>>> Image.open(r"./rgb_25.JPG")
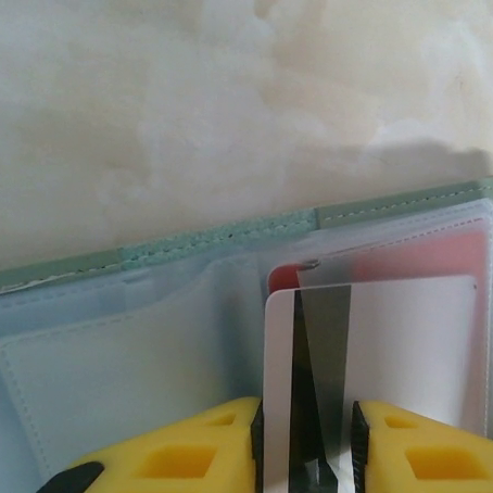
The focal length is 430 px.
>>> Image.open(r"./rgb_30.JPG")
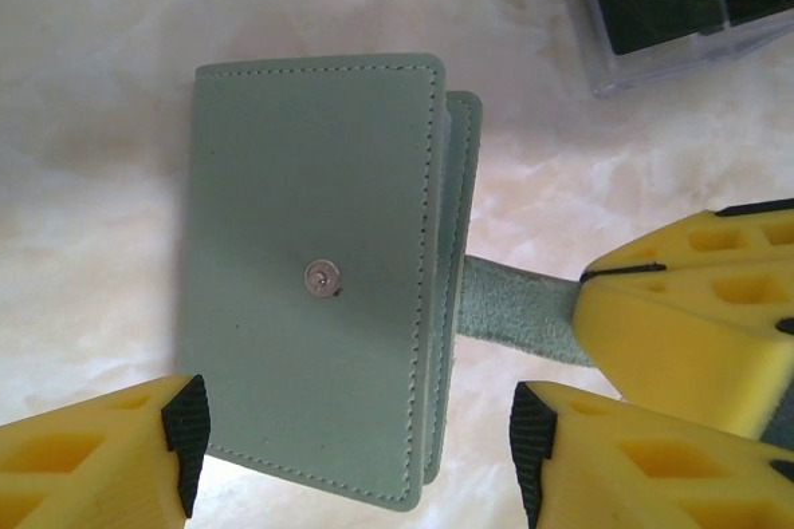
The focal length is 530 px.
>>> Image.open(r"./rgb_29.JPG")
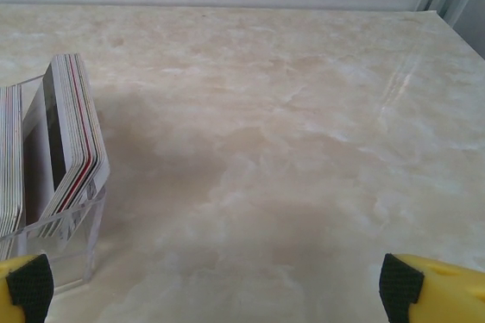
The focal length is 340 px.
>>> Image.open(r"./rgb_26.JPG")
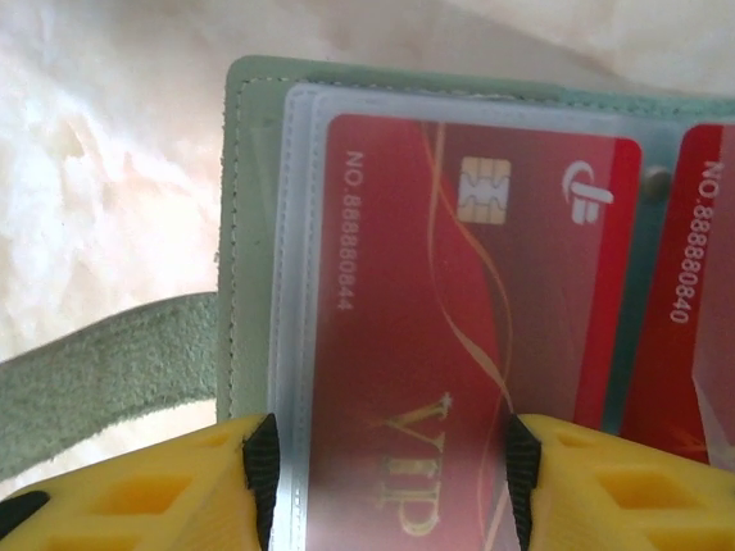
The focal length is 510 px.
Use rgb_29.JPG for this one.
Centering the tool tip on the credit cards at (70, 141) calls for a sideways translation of 0.062 meters to the left.
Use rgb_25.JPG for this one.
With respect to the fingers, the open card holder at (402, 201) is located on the right.
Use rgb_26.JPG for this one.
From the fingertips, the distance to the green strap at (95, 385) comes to 0.109 meters.
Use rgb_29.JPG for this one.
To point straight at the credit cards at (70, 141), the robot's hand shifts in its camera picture up.
